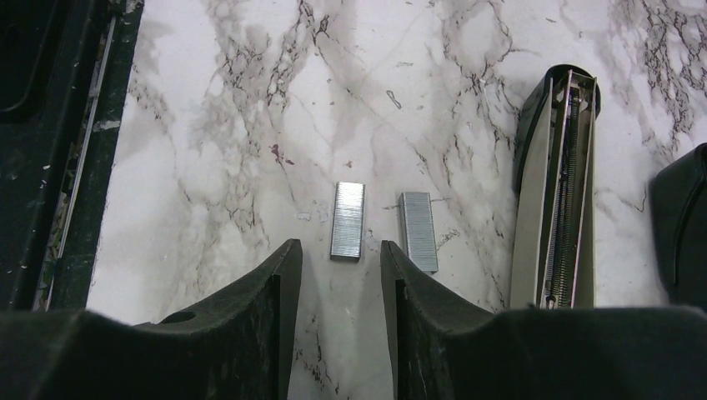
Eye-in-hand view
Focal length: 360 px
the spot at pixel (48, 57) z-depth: 0.182 meters.
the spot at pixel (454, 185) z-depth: 0.173 meters.
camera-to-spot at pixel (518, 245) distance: 0.154 meters.
